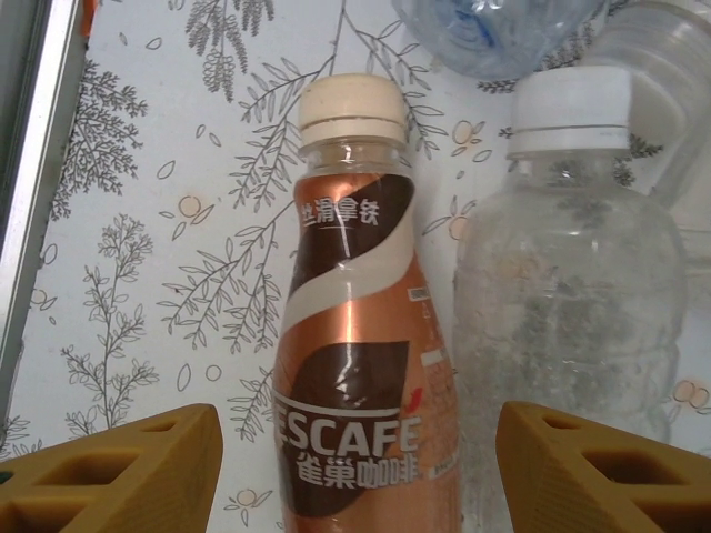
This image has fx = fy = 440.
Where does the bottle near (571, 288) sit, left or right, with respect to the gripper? To reach the bottle near (571, 288), the hand has to go right.
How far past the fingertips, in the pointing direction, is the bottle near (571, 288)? The approach depth from the fingertips to the bottle near (571, 288) is about 7.8 cm.
